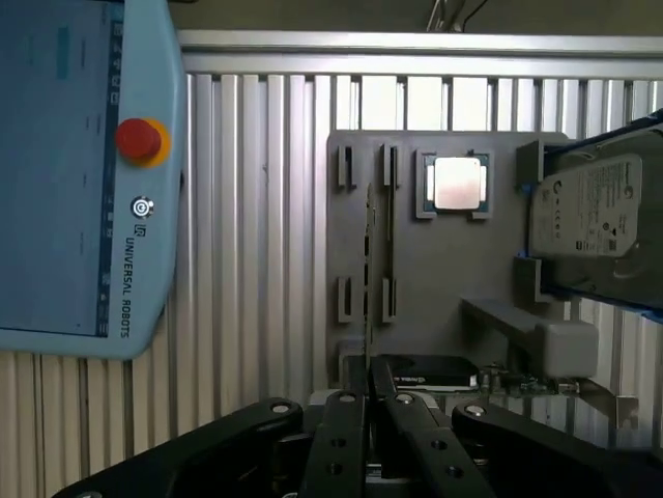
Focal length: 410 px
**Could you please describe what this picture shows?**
A robot gripper is above a gray fixture holding computer parts on a ridged metal surface, with a Universal Robots control tablet at the left.

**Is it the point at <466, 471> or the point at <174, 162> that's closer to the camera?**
the point at <466, 471>

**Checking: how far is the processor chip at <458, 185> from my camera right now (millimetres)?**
335 mm

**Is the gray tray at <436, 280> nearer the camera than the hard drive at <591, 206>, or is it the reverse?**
the hard drive

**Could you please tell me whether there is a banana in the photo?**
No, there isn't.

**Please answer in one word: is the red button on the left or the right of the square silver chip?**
Left

